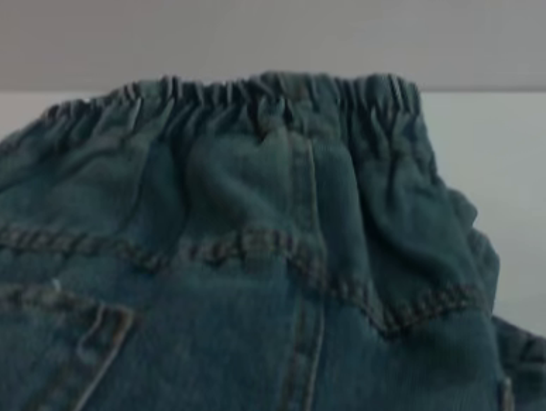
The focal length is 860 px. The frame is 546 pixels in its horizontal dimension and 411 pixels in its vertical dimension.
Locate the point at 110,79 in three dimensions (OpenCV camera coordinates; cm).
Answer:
(-8.9, -6.9, 47.2)

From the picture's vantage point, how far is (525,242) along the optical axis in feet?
1.38

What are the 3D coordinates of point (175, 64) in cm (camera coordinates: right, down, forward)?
(-5.5, -8.0, 48.5)

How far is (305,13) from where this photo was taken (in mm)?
506

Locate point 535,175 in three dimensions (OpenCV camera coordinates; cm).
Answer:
(15.3, -1.7, 50.2)

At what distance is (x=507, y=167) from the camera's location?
504 mm

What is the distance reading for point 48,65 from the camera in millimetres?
449

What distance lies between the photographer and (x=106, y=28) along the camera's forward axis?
1.483 feet

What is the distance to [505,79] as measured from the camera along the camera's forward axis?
0.63 meters

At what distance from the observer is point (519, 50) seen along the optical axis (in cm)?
61.6

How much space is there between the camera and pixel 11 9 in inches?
16.64

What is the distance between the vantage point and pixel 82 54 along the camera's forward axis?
1.490ft
